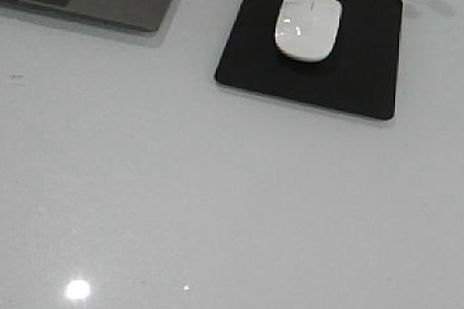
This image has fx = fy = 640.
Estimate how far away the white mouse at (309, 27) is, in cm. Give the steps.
Actual size ≈ 5.8 cm
Edge pixels: (276, 19), (336, 34)
Size in the image = √((336 - 276)² + (34 - 19)²) = 62 px
Distance = focal length · actual size / size in the image = 640 · 5.8 / 62 = 59.9 cm
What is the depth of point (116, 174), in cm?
48.1
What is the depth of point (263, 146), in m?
0.525
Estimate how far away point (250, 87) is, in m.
0.566
